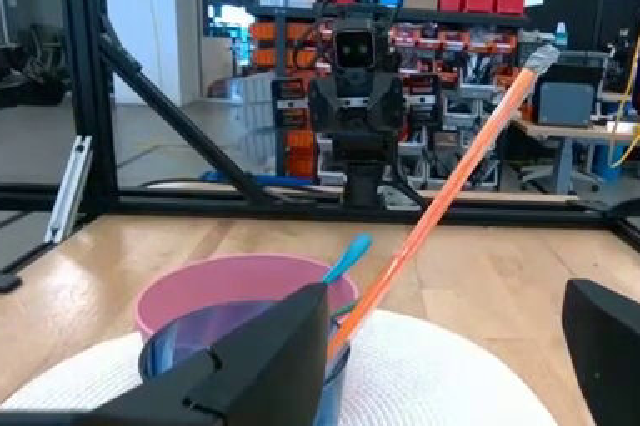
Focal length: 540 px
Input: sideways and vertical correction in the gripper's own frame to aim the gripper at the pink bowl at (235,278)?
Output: Left 13.5 centimeters and down 14.6 centimeters
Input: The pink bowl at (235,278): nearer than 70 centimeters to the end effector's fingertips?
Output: Yes
